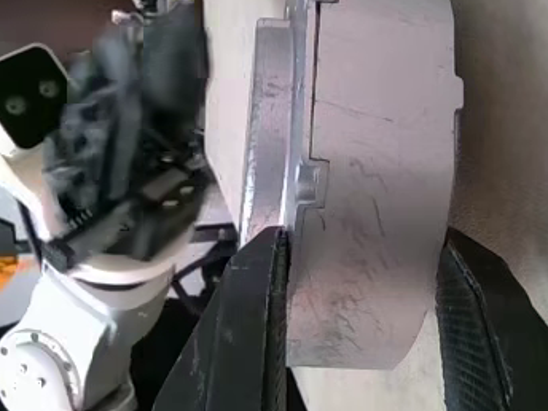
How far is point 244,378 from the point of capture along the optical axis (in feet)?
0.23

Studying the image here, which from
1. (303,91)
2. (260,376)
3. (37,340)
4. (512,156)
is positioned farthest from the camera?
(37,340)

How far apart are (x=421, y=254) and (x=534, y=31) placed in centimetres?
4.4

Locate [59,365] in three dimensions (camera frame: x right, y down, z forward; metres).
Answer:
(-0.095, 0.070, 0.287)

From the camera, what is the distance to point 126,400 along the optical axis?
0.32 m

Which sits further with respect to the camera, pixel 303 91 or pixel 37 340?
pixel 37 340

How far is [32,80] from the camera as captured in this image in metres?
0.26

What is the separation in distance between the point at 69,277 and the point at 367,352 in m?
0.19

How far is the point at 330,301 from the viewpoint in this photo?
0.10 m

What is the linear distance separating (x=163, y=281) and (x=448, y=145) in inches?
8.04

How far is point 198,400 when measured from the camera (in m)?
0.07

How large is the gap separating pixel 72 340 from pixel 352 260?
221 millimetres

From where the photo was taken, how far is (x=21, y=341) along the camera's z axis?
29.1cm

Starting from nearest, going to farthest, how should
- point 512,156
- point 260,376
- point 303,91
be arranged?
point 260,376 < point 303,91 < point 512,156

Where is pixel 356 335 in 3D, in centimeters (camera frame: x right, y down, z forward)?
(1.3, 2.0, 10.2)

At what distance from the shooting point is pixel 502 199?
11.7 cm

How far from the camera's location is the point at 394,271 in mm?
94

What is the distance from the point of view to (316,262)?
0.305ft

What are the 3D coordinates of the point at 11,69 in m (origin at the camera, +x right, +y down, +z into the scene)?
(-0.109, -0.057, 0.259)

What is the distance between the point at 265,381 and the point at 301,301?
0.095ft

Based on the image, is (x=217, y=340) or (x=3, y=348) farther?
(x=3, y=348)

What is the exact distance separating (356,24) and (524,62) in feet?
0.12
